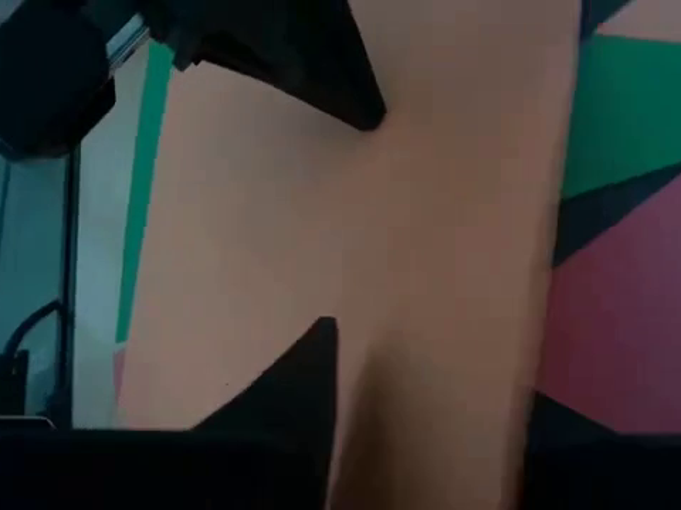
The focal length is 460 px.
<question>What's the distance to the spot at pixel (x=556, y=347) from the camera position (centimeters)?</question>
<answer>~12.6 centimeters</answer>
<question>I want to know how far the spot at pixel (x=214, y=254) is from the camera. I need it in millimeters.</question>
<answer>~209 millimeters</answer>
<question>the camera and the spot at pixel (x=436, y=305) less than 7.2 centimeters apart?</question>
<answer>No</answer>
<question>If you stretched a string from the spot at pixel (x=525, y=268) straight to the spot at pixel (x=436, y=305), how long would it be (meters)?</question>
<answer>~0.028 meters</answer>
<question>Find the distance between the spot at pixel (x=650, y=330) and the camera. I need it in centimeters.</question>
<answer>~11.6 centimeters</answer>
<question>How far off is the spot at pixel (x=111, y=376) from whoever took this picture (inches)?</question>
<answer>~9.2 inches</answer>
